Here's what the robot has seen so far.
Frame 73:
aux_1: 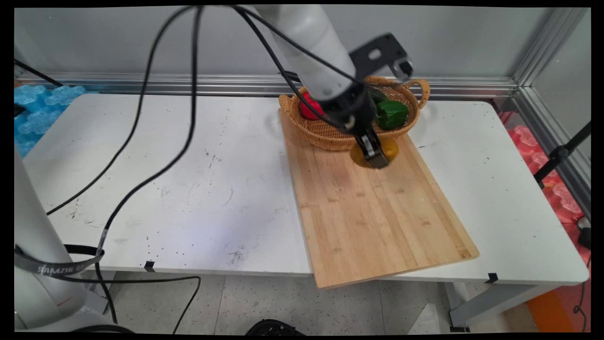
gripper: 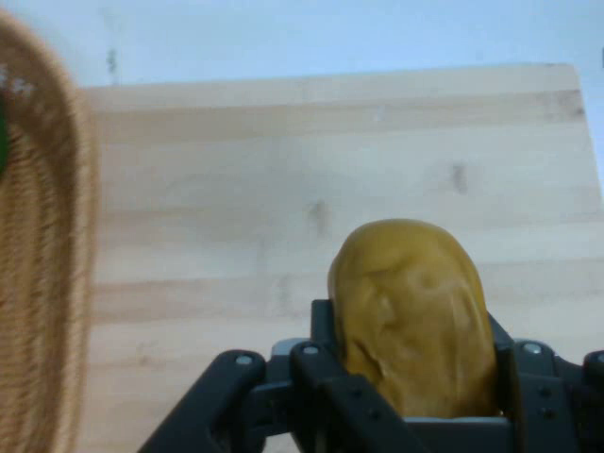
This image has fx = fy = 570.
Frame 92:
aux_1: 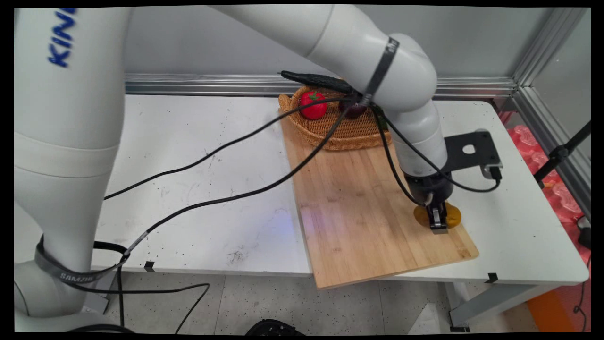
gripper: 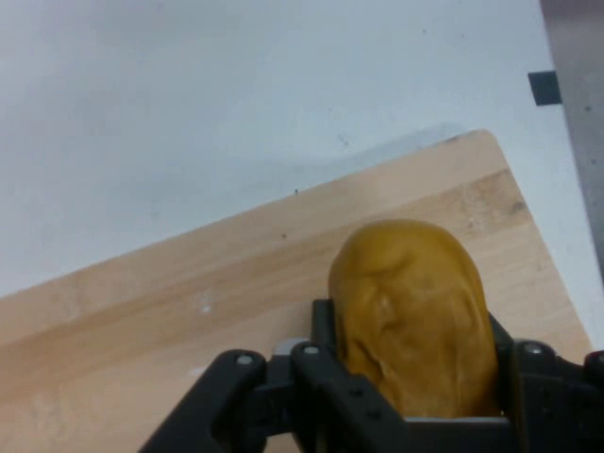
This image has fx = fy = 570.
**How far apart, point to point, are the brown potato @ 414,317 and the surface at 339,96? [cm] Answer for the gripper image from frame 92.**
Straight line: 16 cm.

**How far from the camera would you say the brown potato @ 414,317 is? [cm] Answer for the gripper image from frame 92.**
Maybe 15 cm.

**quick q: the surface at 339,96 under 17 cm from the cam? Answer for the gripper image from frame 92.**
Nope

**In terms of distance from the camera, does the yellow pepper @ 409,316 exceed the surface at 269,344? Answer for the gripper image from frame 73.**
Nope

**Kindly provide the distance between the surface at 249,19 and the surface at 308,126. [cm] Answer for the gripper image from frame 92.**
Just about 6 cm.

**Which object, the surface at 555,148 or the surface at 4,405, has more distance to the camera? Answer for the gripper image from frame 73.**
The surface at 555,148 lies farther out.

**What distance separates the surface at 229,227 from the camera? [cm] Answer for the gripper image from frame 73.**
Approximately 37 cm.

